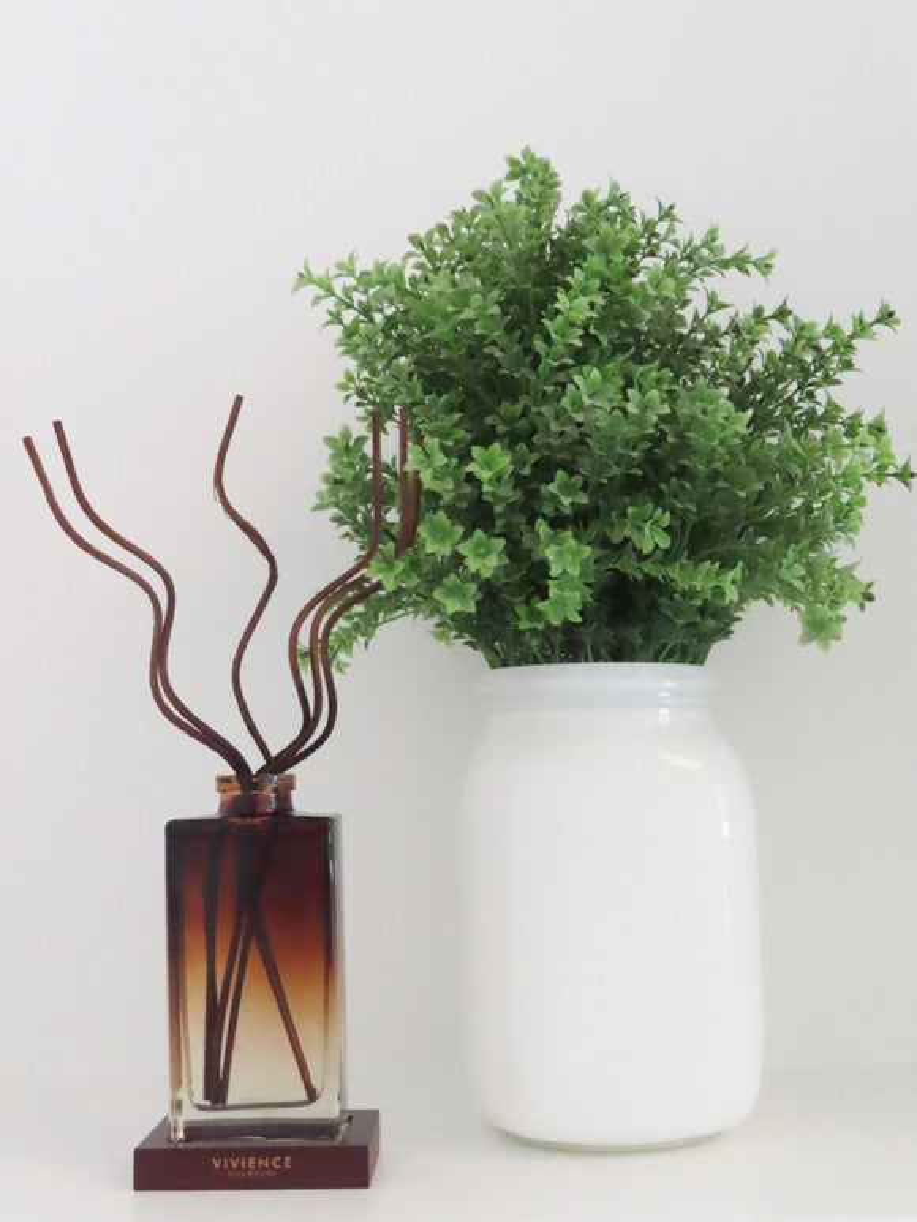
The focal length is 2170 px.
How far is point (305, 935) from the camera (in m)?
0.765
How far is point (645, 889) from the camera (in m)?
0.776
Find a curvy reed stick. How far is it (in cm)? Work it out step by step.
Location: (204, 734)
Endpoints: (223, 1099), (237, 397)
Size in pixels = sqrt((237 - 223)^2 + (1099 - 397)^2) = 702 px
True size: about 25.3 cm
Distance = focal length * true size / size in pixels = 2170 * 25.3 / 702 = 78.2 cm
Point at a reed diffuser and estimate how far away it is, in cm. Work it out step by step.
Location: (252, 890)
Endpoints: (239, 397), (258, 1181)
Size in pixels = sqrt((258 - 239)^2 + (1181 - 397)^2) = 784 px
True size: about 27.6 cm
Distance = focal length * true size / size in pixels = 2170 * 27.6 / 784 = 76.4 cm
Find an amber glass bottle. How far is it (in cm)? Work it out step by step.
Location: (255, 968)
Endpoints: (255, 781), (258, 1135)
Size in pixels = sqrt((258 - 255)^2 + (1135 - 781)^2) = 354 px
True size: about 12.5 cm
Distance = focal length * true size / size in pixels = 2170 * 12.5 / 354 = 76.6 cm
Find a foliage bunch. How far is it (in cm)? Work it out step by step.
Location: (600, 433)
Endpoints: (296, 286), (870, 585)
Size in pixels = sqrt((870 - 296)^2 + (585 - 286)^2) = 647 px
True size: about 23.7 cm
Distance = focal length * true size / size in pixels = 2170 * 23.7 / 647 = 79.5 cm
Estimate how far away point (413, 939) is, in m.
0.906
